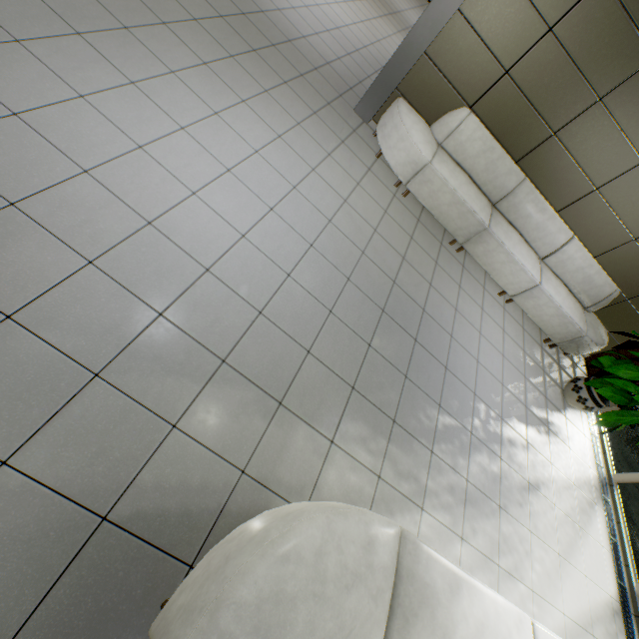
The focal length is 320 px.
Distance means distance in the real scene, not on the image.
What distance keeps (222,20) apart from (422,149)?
2.88 m

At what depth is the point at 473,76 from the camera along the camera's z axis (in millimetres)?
4094

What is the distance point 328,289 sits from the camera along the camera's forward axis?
3.02m

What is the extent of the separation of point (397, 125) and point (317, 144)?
121cm

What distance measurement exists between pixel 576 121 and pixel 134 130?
5014 millimetres

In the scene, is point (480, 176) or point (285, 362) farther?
point (480, 176)

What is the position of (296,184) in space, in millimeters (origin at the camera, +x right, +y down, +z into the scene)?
(-248, -1427, 3371)

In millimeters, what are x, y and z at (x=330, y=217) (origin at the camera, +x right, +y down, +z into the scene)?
(125, -1115, 3482)

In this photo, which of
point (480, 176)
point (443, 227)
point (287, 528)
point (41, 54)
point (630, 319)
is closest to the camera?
point (287, 528)

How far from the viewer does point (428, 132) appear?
14.6ft

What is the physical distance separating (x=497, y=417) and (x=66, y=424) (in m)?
4.03

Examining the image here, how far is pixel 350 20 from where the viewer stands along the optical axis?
21.2 ft

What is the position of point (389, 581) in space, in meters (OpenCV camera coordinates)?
(0.34, 1.27, 1.55)

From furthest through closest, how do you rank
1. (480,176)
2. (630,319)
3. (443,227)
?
1. (630,319)
2. (443,227)
3. (480,176)

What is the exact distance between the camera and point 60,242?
190 cm

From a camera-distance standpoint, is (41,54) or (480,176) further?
(480,176)

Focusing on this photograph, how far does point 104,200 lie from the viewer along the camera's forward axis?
2.15m

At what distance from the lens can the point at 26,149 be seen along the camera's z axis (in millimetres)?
2004

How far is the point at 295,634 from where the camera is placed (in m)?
1.23

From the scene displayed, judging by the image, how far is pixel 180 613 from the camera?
1.24 metres

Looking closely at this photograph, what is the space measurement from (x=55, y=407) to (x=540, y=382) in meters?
5.59

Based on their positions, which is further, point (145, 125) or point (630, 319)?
point (630, 319)

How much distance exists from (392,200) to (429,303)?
1.58 meters
